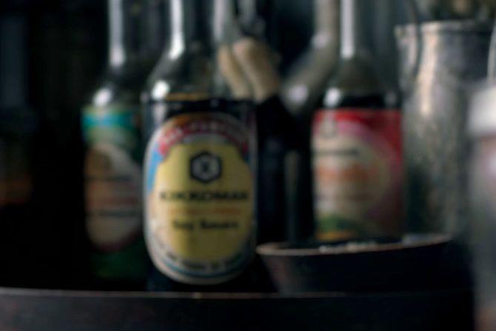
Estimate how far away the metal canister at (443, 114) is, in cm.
101.7
